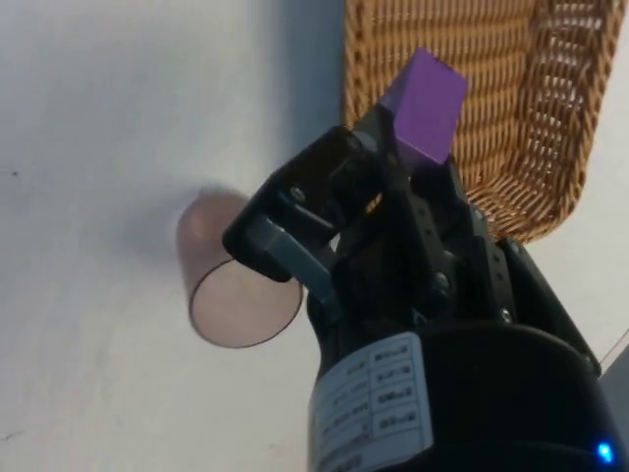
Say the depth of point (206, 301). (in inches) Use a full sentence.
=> Point (206, 301) appears at a camera distance of 13.6in.
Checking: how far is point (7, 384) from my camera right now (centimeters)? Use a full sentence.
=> Point (7, 384) is at a depth of 44.8cm.
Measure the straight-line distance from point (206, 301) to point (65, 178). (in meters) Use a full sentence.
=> A string stretched from point (206, 301) to point (65, 178) would measure 0.127m.
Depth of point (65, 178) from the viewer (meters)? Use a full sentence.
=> Along the camera's viewing axis, point (65, 178) is 0.383m out.
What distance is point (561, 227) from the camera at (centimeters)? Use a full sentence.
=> From the lens, point (561, 227) is about 54.5cm away.
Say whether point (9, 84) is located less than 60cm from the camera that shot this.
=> yes
